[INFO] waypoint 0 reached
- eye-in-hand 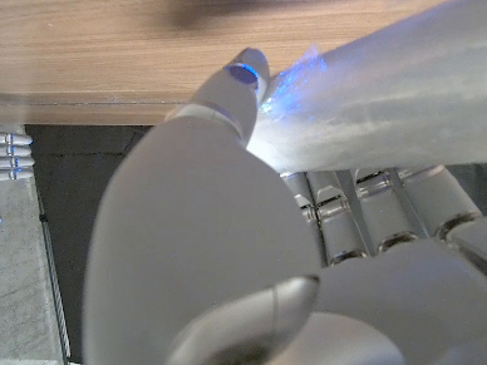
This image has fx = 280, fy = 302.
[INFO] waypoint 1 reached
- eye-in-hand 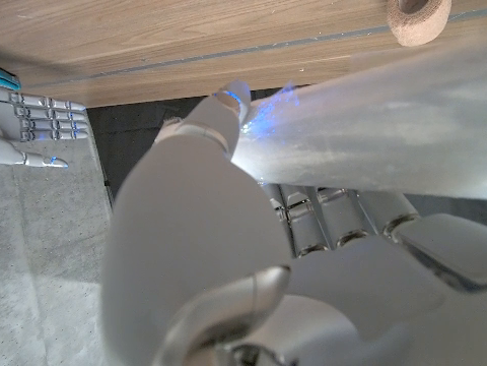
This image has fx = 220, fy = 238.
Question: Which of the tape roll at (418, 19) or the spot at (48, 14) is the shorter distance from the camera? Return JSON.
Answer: {"result": "tape roll at (418, 19)"}

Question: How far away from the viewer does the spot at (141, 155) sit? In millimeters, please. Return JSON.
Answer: {"result_mm": 1032}

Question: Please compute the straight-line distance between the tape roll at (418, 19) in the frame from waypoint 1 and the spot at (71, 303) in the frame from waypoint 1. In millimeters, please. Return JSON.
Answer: {"result_mm": 1365}

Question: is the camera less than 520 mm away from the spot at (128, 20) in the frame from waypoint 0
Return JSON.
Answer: {"result": true}

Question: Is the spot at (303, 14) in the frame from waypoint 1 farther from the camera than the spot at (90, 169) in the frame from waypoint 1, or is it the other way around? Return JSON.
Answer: {"result": "spot at (90, 169) in the frame from waypoint 1"}

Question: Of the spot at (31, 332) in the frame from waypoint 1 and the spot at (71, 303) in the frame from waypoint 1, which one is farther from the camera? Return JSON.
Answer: {"result": "spot at (71, 303) in the frame from waypoint 1"}

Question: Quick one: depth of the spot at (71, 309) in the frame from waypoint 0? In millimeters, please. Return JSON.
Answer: {"result_mm": 1166}

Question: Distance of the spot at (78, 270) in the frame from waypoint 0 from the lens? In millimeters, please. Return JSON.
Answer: {"result_mm": 1119}

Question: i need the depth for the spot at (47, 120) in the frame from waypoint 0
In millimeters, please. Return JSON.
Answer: {"result_mm": 789}

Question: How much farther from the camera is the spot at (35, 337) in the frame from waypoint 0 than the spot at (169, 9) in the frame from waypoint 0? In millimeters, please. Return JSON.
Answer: {"result_mm": 919}

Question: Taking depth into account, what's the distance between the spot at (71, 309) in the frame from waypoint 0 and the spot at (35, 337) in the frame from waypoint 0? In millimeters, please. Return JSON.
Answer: {"result_mm": 131}

